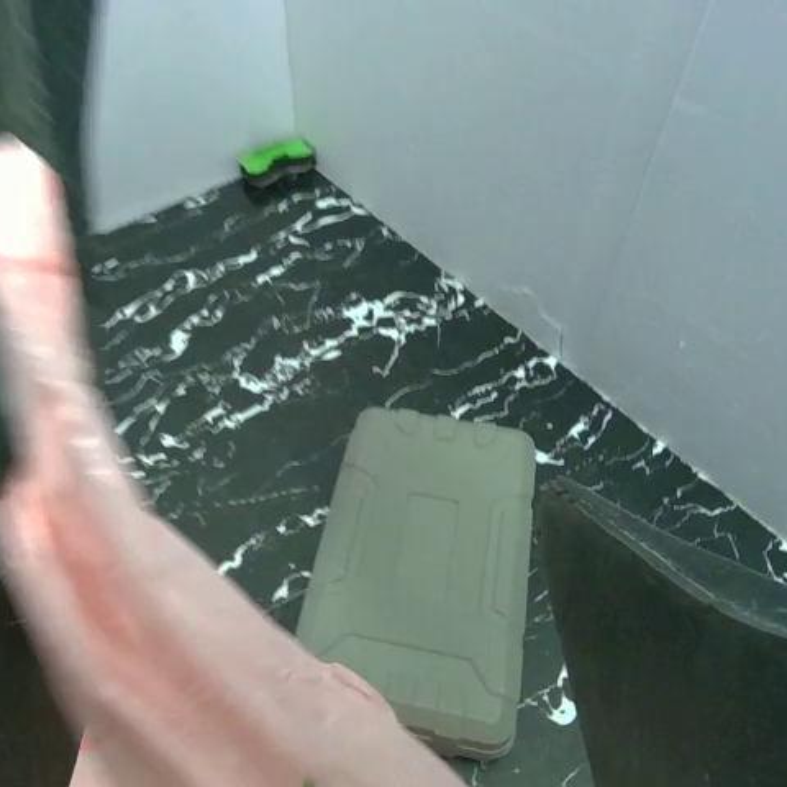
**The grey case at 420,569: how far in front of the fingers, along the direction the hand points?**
10.1 cm.

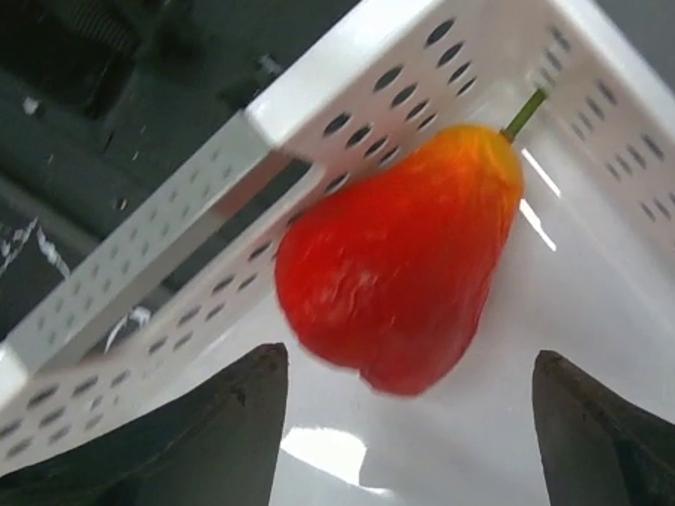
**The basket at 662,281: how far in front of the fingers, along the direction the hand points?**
4.7 cm.

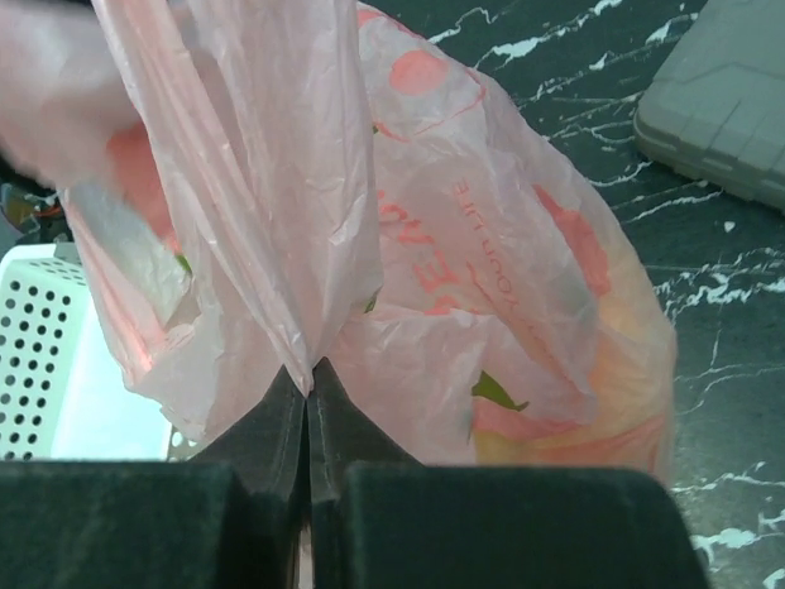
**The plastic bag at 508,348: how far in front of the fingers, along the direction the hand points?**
2.6 cm.

